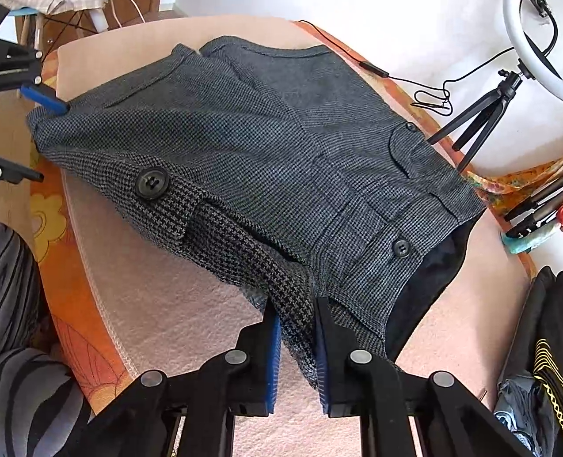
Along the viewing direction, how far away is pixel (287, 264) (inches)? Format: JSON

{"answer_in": 4.7}

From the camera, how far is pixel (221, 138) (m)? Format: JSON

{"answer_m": 0.232}

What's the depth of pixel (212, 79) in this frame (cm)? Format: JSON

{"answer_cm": 27.0}

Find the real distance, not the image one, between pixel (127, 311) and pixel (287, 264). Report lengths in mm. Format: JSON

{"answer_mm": 118}

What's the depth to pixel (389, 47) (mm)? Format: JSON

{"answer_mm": 471}

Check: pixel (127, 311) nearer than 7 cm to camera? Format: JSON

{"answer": false}

